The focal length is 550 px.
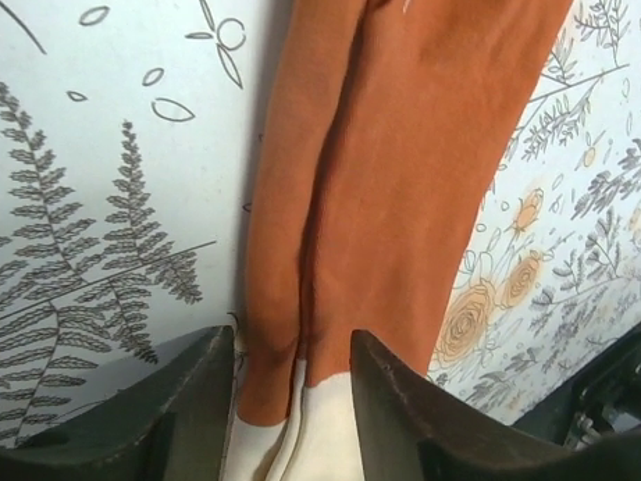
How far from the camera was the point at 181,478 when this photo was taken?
0.271 ft

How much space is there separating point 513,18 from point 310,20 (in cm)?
6.8

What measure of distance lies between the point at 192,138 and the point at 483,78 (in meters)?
0.086

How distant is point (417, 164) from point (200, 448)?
0.098m

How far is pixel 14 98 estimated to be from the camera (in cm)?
9.5

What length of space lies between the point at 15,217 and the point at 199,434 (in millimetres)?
55

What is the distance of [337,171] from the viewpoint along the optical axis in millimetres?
139

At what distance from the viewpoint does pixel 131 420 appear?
8.0 cm

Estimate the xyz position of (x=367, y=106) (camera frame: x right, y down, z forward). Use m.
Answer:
(0.011, -0.032, 0.135)

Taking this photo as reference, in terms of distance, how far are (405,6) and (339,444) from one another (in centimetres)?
13.6

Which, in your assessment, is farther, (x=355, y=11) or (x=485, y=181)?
(x=485, y=181)

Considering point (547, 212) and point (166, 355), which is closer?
point (166, 355)

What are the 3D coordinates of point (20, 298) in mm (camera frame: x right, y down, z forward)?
(-62, 12, 108)

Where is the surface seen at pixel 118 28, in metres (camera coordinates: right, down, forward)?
(-0.038, -0.040, 0.103)

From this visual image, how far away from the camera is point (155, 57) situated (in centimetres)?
11.0

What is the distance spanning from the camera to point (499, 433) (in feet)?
0.257

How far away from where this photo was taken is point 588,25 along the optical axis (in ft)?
0.705

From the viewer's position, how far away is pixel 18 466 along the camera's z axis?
0.130 feet

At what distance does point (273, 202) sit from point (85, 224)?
0.044m

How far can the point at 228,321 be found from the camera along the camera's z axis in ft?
0.487

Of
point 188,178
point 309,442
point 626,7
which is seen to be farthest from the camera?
point 626,7

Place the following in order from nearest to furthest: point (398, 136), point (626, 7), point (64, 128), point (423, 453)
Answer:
point (423, 453)
point (64, 128)
point (398, 136)
point (626, 7)

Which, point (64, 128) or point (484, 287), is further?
point (484, 287)
